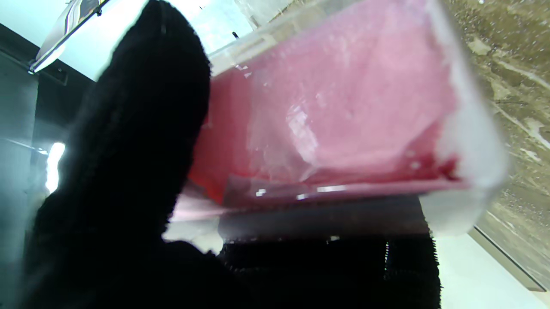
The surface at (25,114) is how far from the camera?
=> 82.8in
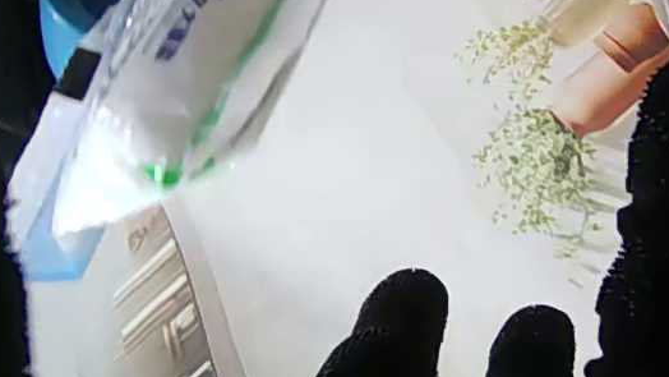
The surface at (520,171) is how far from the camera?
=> 29.5in
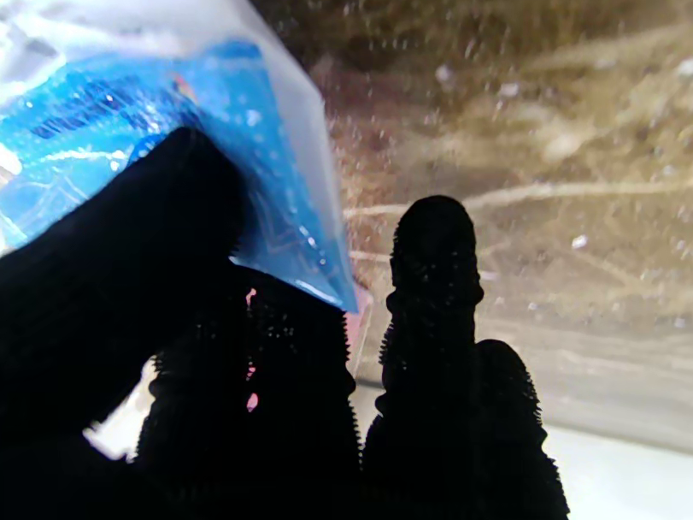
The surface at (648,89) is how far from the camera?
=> 3.5in
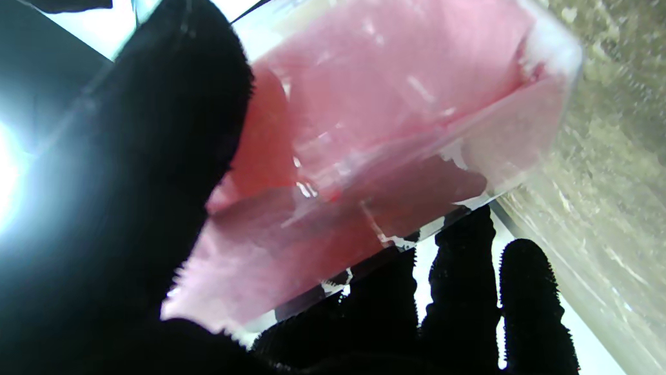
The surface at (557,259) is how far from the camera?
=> 14.0in
